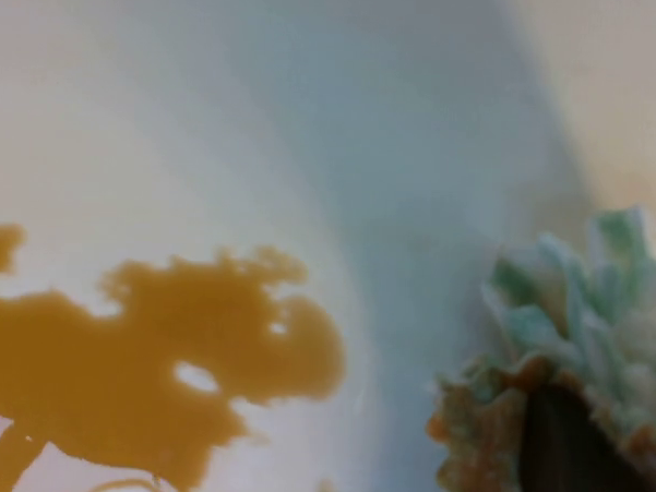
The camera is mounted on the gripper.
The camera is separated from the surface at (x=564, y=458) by 8.7 cm.
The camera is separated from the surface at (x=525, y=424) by 11.4 cm.
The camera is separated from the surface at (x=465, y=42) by 12.7 cm.
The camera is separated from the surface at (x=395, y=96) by 13.0 cm.
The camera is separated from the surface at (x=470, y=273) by 14.5 cm.
